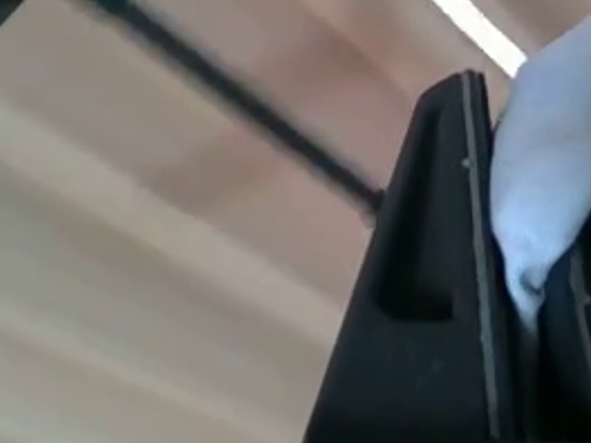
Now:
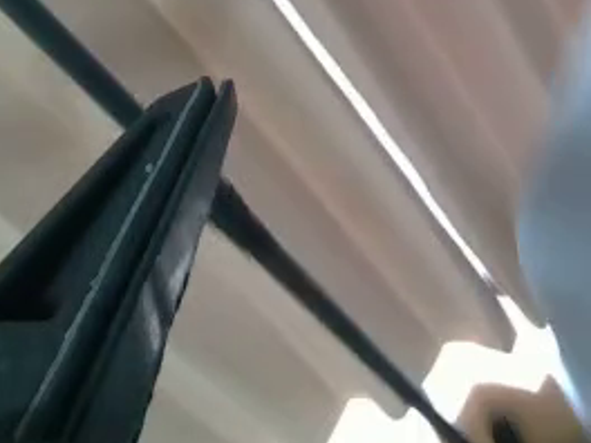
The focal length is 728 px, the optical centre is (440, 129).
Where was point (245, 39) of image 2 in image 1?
[418, 43]
